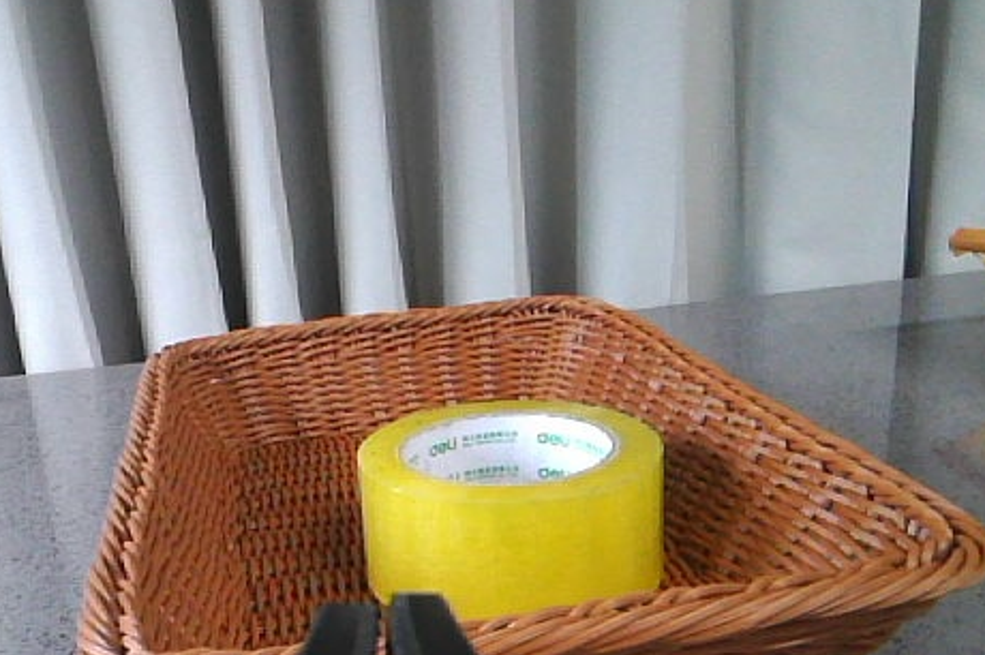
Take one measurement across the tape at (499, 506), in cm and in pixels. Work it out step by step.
Physical span ≈ 10.2 cm
Edges: (364, 519), (663, 496)
Span in the image = sqrt((663 - 364)^2 + (519 - 496)^2) = 300 px
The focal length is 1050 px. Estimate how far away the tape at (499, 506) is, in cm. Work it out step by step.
Distance = focal length * physical span / span in the image = 1050 * 10.2 / 300 = 35.7 cm
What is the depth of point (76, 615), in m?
0.406
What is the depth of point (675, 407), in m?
0.440
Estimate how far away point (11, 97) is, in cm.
68.7
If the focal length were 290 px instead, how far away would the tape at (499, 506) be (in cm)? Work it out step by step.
Distance = focal length * physical span / span in the image = 290 * 10.2 / 300 = 9.9 cm
